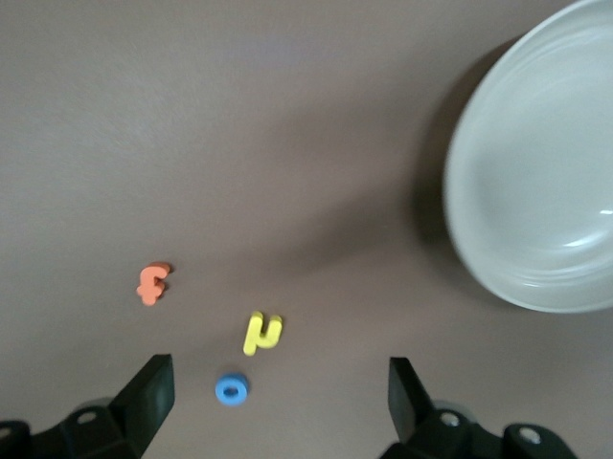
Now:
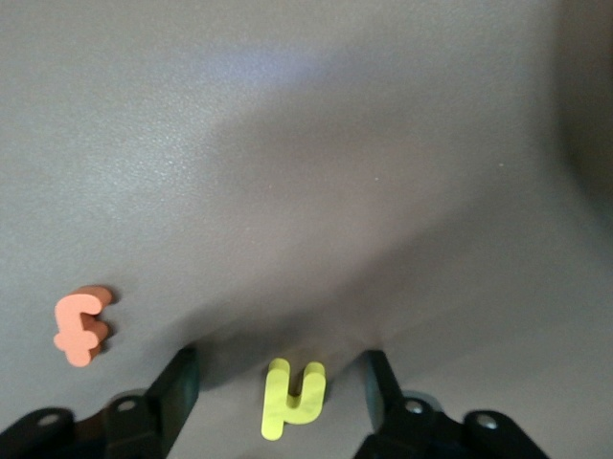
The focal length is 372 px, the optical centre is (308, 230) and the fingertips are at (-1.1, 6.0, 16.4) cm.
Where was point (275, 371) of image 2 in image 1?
[255, 317]
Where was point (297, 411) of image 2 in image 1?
[264, 341]
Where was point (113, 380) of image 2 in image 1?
[164, 313]
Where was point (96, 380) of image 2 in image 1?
[155, 312]
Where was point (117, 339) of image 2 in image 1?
[169, 292]
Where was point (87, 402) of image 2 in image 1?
[148, 324]
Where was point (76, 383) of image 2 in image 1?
[144, 314]
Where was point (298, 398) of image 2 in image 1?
[265, 333]
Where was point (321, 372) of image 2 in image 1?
[279, 321]
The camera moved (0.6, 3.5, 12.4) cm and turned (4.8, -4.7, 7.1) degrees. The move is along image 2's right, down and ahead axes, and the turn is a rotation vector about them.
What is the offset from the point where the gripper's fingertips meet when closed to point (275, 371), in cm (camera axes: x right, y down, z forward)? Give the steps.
Match in image 1: (255, 317)
Lens distortion: small
Corrected for the turn = (255, 317) rotated by (-4.8, 4.7, -7.1) degrees = (298, 354)
Parallax in x = 298 - 275 = 23 px
Pixels from centre = 298 - 308 = -10 px
Depth = (focal length * move right - pixels from centre * move ahead) / parallax = (372 * 0.6 - (-10) * 12.4) / 23 = (223.2 - (-124)) / 23 = 347.2 / 23 = 15.1 cm
Right of the camera = (x - centre x) * depth / focal length = (275 - 308) * 15.1 / 372 = -1.3 cm
Down from the camera = (y - centre y) * depth / focal length = (371 - 230) * 15.1 / 372 = 5.7 cm
From the fingertips = (right, down, depth) - fingertips = (-1.3, 5.7, 15.1) - (-1.1, 6.0, 16.4) = (-0.2, -0.3, -1.3) cm
Would the fingertips close on that exact spot? yes
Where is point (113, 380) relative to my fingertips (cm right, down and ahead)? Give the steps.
Match in image 1: (164, 313)
Lens distortion: small
Corrected for the turn = (164, 313) rotated by (-4.8, 4.7, -7.1) degrees = (208, 359)
Parallax in x = 208 - 113 = 95 px
Pixels from centre = 208 - 308 = -100 px
Depth = (focal length * move right - pixels from centre * move ahead) / parallax = (372 * 0.6 - (-100) * 12.4) / 95 = (223.2 - (-1240)) / 95 = 1463.2 / 95 = 15.4 cm
Right of the camera ≈ -8.2 cm
Down from the camera ≈ 6.3 cm
From the fingertips = (right, down, depth) - fingertips = (-8.2, 6.3, 15.4) - (-1.1, 6.0, 16.4) = (-7.1, 0.3, -1.0) cm
Would the fingertips close on that exact spot? no
